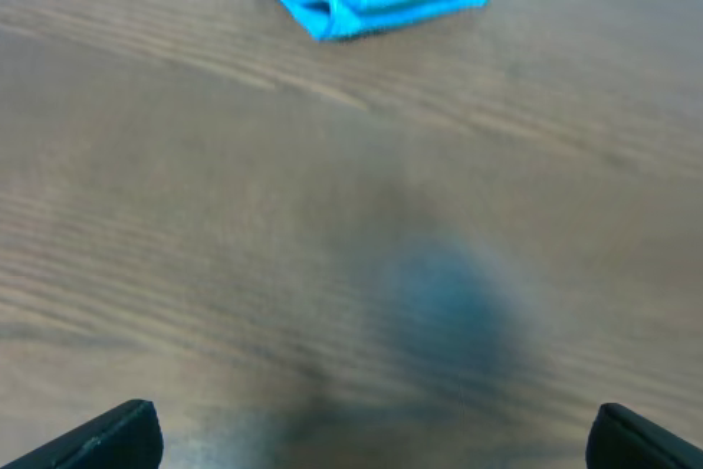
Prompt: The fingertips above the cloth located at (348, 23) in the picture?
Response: Nope.

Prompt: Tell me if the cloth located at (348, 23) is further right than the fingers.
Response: Nope.

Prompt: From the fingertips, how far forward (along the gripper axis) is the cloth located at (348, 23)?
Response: 0.283m.

